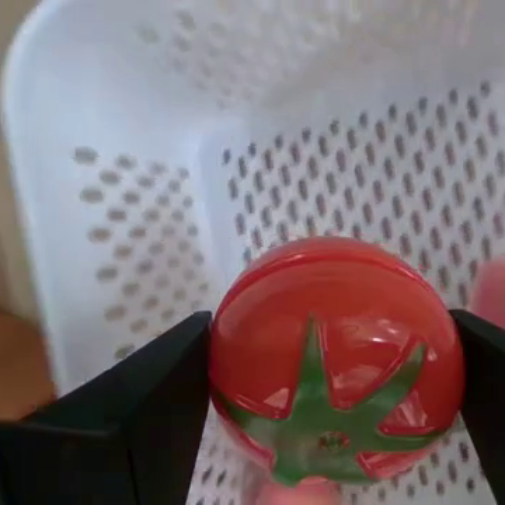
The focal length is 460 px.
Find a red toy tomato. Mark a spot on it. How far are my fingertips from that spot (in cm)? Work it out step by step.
Where the fingertips would meet: pixel (337, 330), depth ≈ 10.9 cm
Red toy tomato: pixel (337, 364), depth ≈ 8.3 cm
Ahead = object depth − fingertip depth = 8.3 − 10.9 = -2.6 cm
Right of the fingertips ≈ -0.3 cm
Down from the fingertips ≈ 0.2 cm
Straight-line distance = √(ahead² + right² + down²) = √((-2.6)² + (-0.3)² + 0.2²) = 2.6 cm
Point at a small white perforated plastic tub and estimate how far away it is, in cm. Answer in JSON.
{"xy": [459, 131], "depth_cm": 16.1}
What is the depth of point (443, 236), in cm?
16.4
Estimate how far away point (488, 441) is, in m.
0.086
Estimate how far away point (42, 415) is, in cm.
6.1
